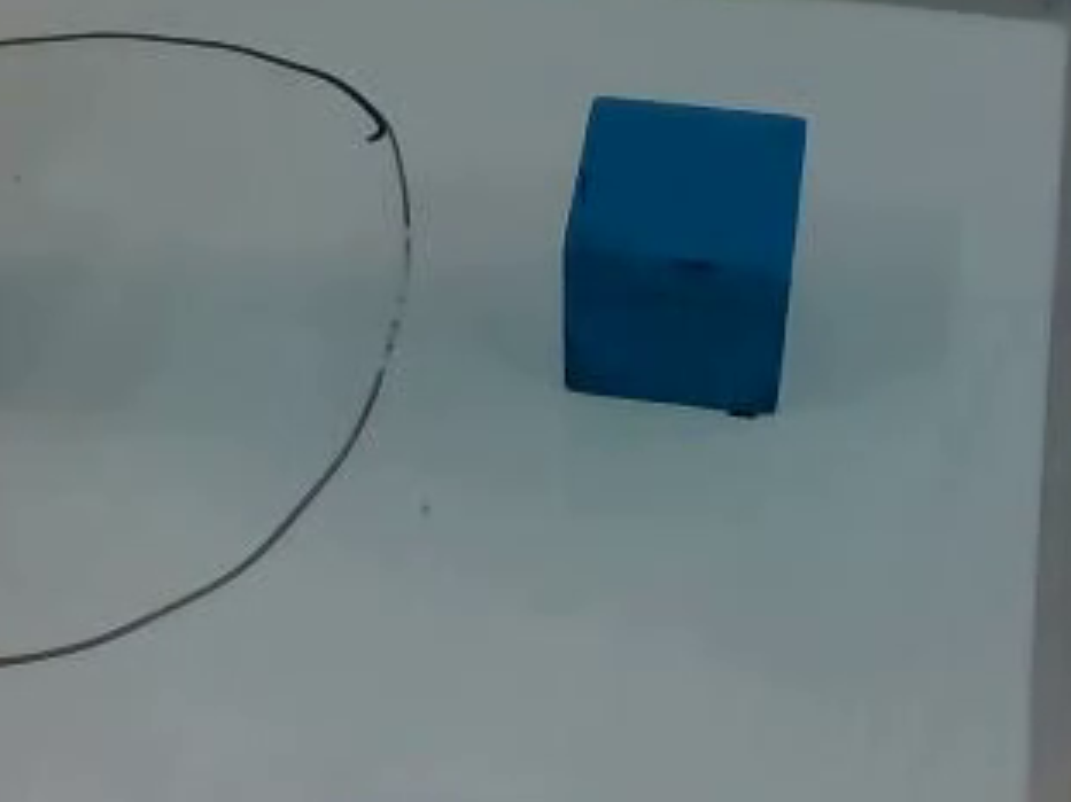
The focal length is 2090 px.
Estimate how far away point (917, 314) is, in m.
0.493
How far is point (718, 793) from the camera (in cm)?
41.1
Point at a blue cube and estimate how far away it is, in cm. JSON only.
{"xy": [676, 263], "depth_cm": 43.8}
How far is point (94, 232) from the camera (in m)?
0.524
